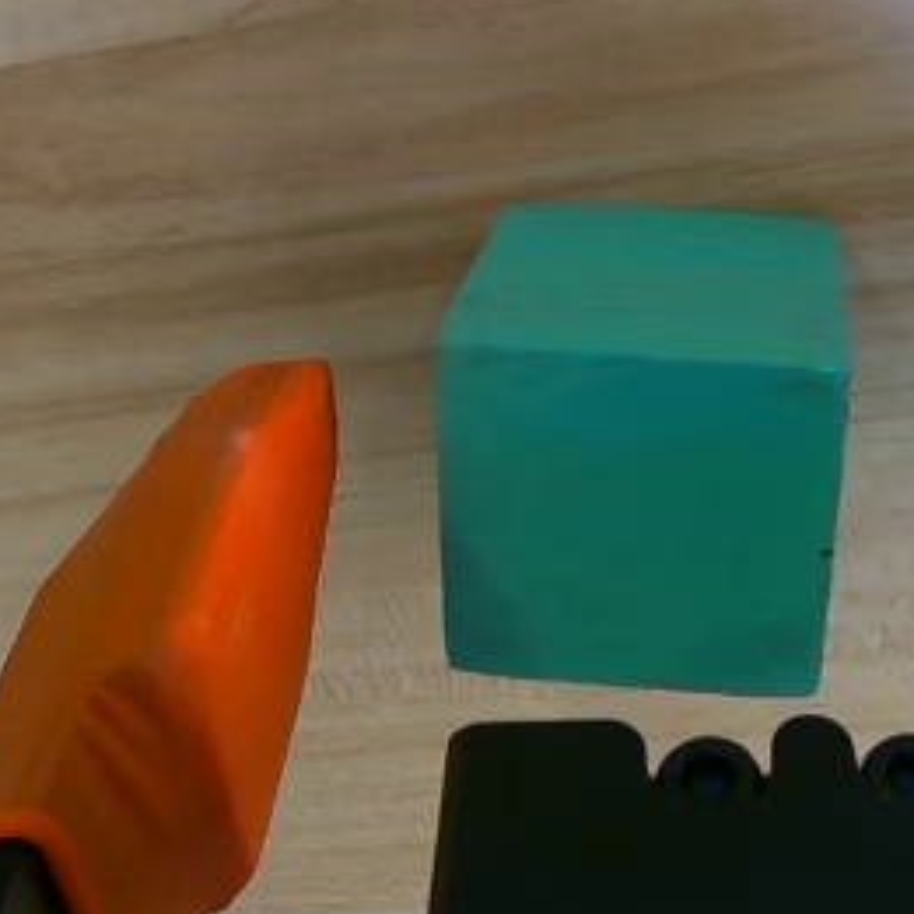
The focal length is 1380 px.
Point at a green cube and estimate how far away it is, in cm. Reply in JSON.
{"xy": [649, 446], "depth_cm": 13.5}
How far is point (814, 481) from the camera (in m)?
0.13
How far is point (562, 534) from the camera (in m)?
0.14
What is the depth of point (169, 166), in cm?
17.1
